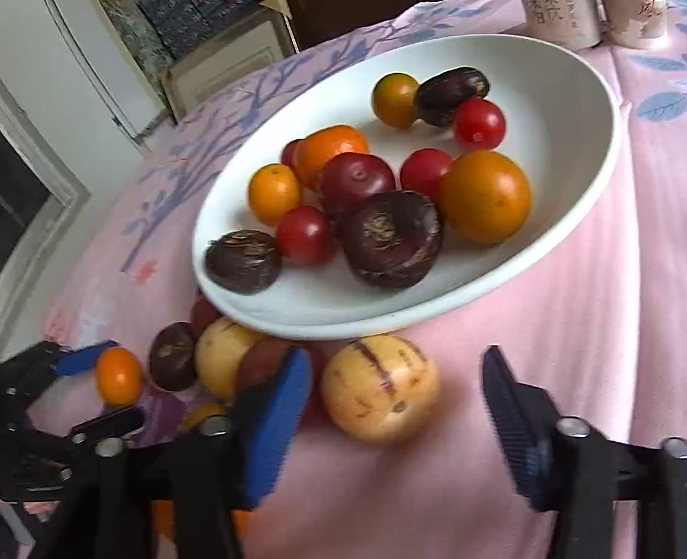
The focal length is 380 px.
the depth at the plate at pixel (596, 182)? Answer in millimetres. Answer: ~108 mm
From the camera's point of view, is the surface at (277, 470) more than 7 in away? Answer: no
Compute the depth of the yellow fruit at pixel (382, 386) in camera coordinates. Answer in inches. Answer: ~4.3 in
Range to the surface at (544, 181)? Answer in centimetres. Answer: ~15.3 cm
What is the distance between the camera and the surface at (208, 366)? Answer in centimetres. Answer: ~16.0 cm
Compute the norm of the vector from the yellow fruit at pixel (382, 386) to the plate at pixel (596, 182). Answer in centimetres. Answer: ~10.1 cm
